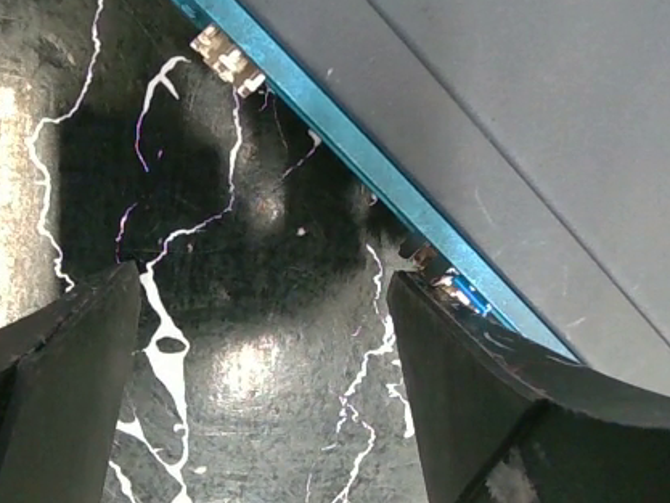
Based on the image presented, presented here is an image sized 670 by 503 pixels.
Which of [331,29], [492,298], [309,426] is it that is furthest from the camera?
[309,426]

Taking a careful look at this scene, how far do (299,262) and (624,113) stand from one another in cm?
8.0

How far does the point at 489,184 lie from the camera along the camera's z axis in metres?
0.12

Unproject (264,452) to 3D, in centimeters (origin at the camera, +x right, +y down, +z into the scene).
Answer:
(-2.0, 5.4, 17.3)

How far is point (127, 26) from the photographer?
13.2cm

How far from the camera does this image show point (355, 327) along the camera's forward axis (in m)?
0.17

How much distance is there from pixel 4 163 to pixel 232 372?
0.249ft

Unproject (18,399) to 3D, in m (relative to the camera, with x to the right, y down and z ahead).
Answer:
(-0.041, 0.019, 0.078)

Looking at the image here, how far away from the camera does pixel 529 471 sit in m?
0.08

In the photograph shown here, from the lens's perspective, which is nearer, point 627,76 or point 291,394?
point 627,76

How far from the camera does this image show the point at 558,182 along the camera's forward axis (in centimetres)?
12.2

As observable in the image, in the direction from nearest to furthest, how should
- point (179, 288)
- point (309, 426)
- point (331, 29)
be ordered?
point (331, 29)
point (179, 288)
point (309, 426)

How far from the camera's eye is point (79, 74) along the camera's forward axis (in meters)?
0.13

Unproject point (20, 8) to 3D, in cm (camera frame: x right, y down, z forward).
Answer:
(-6.8, -5.2, 12.5)

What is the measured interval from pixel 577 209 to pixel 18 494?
0.11 meters

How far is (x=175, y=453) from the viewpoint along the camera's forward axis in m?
0.17

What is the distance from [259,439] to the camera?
0.563ft

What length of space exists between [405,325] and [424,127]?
4.9 cm

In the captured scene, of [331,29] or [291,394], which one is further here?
[291,394]

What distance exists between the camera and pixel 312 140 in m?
0.15

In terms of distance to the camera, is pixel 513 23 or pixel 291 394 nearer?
pixel 513 23

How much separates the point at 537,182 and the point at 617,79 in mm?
24

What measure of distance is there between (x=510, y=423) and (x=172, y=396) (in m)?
0.10
